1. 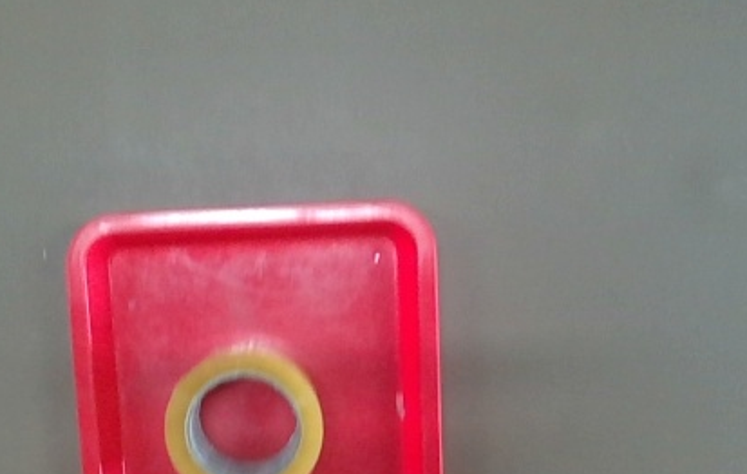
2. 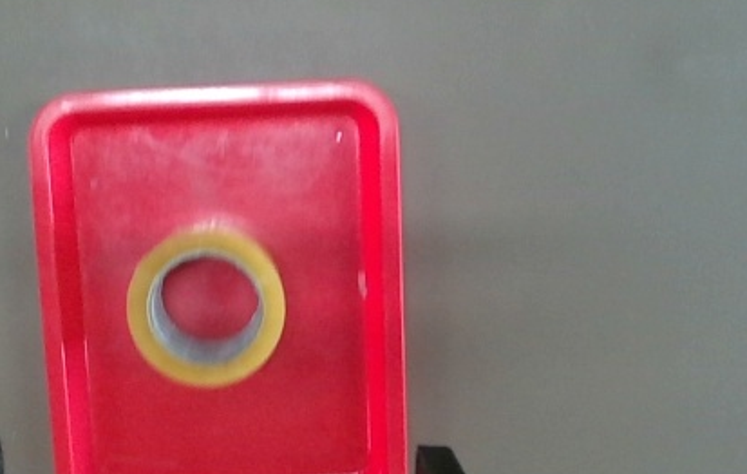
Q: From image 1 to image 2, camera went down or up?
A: down
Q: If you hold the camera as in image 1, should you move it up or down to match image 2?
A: down
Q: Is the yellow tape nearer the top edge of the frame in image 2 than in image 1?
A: yes
